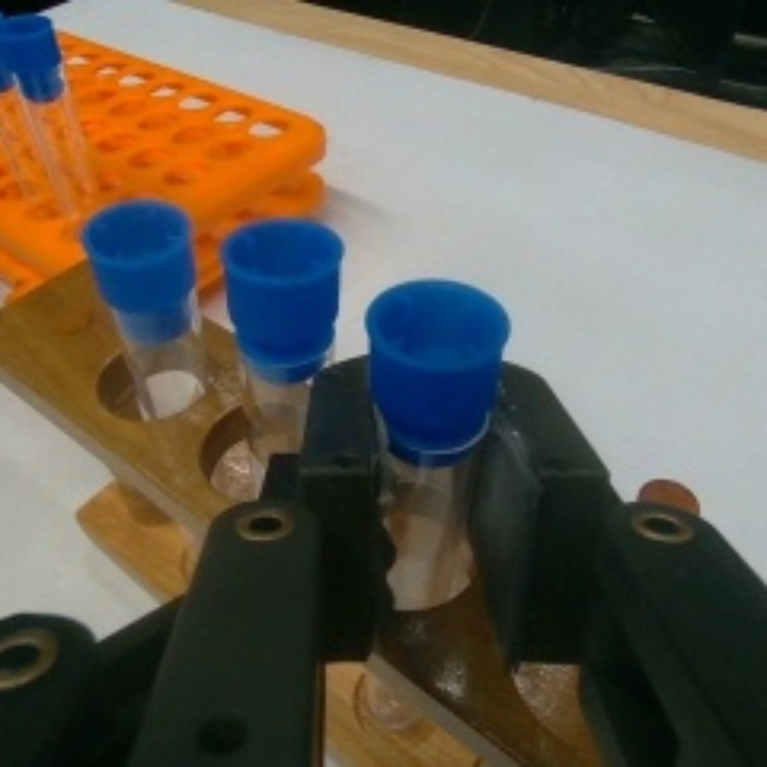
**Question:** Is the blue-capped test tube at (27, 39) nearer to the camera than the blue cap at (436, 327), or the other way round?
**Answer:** the blue cap

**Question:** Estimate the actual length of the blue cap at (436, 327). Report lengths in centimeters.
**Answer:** 1.8 centimeters

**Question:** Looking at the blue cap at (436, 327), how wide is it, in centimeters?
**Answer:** 1.2 centimeters

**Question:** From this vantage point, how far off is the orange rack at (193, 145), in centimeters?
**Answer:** 27.7 centimeters

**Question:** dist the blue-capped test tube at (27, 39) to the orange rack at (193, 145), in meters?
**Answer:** 0.093 meters

